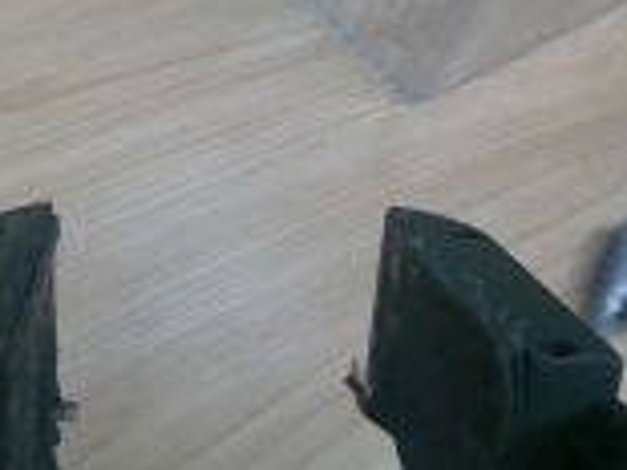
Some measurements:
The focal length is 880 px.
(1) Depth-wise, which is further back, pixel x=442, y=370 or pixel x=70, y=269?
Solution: pixel x=70, y=269
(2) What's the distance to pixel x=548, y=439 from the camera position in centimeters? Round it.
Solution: 8 cm
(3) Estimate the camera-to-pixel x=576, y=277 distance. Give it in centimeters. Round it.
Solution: 24 cm
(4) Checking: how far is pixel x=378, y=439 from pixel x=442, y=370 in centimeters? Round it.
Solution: 12 cm
